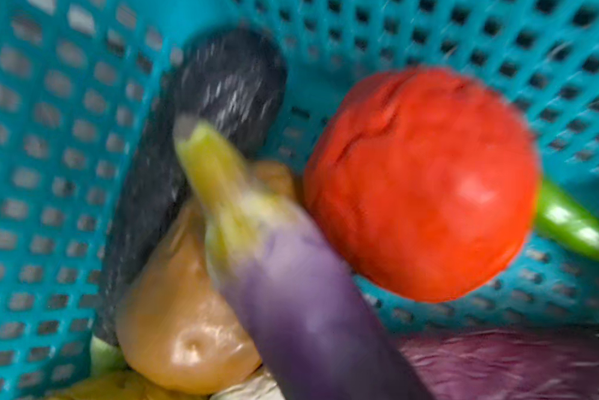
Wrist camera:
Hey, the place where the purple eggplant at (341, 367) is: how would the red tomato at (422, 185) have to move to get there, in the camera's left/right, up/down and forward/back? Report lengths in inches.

left: 0.9 / down: 1.7 / back: 0.5

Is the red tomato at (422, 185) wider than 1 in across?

yes

